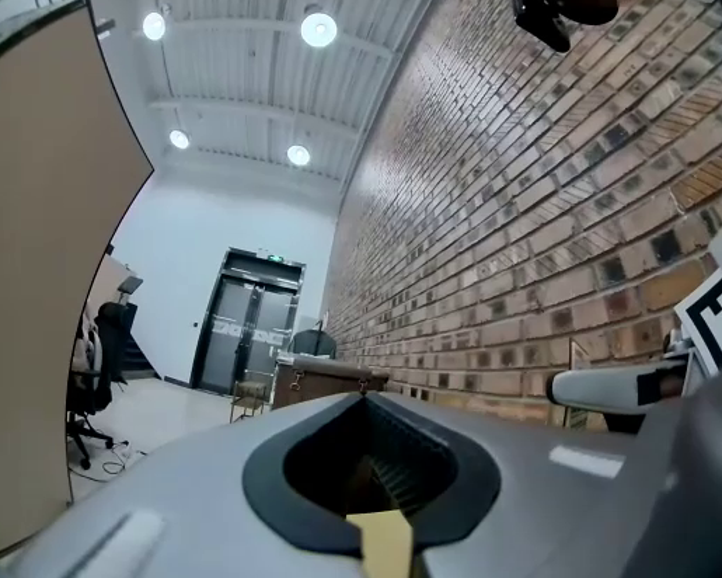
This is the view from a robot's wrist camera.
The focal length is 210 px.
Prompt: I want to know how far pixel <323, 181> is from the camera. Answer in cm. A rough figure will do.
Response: 537

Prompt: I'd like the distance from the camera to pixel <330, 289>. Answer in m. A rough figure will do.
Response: 3.65

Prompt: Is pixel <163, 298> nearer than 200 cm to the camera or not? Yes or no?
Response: no

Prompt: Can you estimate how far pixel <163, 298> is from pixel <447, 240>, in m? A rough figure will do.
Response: 5.12

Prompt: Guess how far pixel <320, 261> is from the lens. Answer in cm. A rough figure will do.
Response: 480

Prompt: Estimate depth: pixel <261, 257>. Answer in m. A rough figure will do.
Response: 4.35

